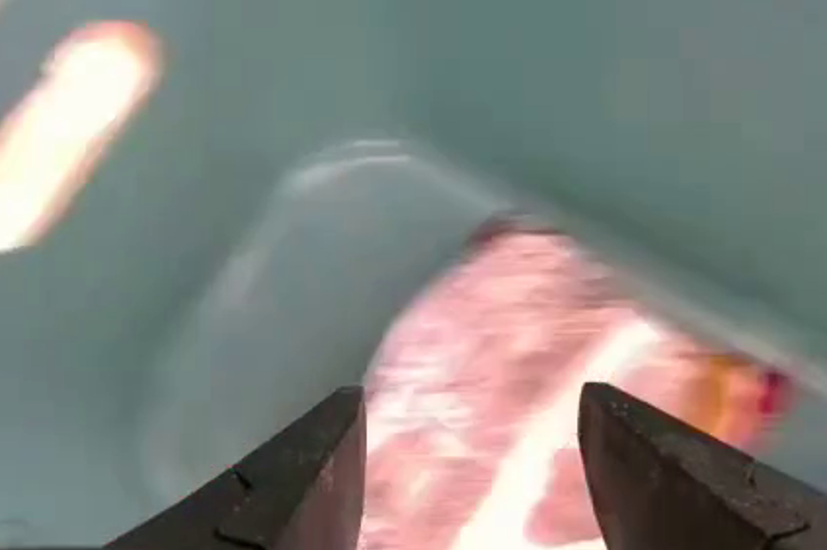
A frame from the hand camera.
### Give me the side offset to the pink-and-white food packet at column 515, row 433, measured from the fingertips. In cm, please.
1.8 to the right

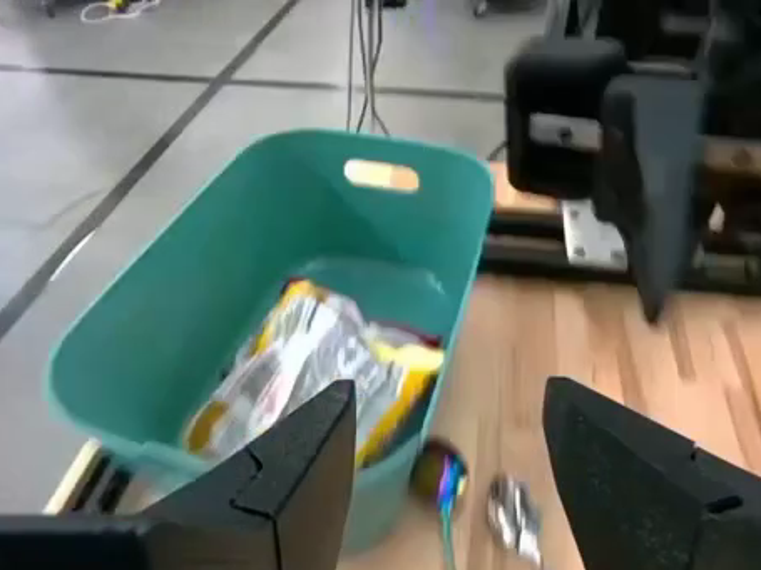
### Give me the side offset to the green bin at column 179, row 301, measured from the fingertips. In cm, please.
15.0 to the left

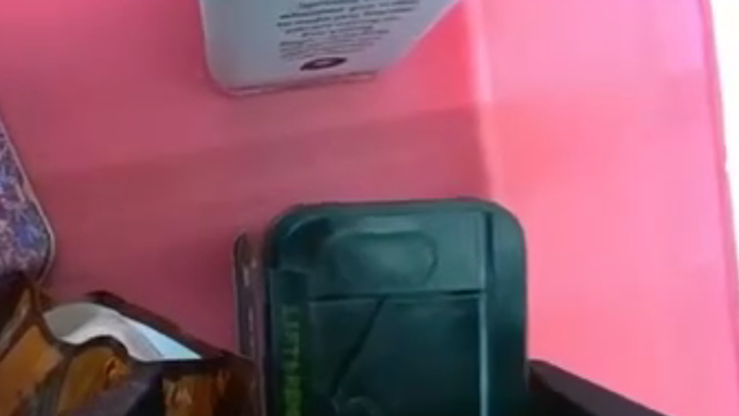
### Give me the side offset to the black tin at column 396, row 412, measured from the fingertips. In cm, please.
0.4 to the right

